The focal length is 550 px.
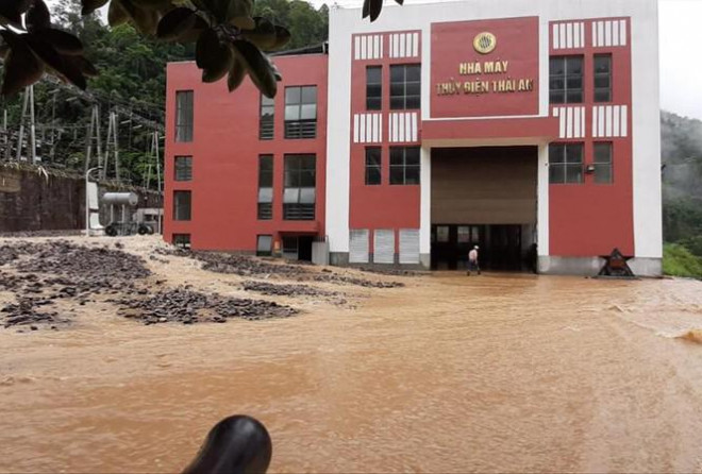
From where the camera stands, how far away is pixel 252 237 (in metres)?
26.4

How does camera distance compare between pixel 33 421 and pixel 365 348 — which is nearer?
pixel 33 421

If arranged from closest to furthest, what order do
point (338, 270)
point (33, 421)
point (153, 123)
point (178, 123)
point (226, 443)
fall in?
1. point (226, 443)
2. point (33, 421)
3. point (338, 270)
4. point (178, 123)
5. point (153, 123)

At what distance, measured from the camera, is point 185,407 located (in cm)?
422

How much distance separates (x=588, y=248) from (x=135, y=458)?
23.3 meters

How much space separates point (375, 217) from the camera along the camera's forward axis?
82.7 feet

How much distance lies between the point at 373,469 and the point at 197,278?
11.3m

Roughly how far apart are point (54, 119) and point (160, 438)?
4651cm

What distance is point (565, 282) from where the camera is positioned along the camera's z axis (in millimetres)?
20000

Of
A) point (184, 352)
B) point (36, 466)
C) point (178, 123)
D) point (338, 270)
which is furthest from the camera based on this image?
point (178, 123)

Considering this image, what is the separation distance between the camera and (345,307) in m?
10.9

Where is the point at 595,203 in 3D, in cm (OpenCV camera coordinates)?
(1035, -142, 2344)

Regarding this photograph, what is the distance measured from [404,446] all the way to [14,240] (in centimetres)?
1623

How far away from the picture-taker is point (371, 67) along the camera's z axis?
25750mm

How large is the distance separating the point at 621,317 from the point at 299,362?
727 centimetres

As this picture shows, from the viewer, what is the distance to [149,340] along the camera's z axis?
7.04 m

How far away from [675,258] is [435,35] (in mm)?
26643

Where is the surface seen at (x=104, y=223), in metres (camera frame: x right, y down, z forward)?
(-14.72, -0.79, 33.06)

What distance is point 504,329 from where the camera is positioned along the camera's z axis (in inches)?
344

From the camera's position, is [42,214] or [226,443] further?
[42,214]

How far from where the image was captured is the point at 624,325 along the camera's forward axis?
935 cm

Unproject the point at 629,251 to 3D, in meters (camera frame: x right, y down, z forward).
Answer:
(11.65, 0.60, 23.16)

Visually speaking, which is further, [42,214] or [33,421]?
[42,214]
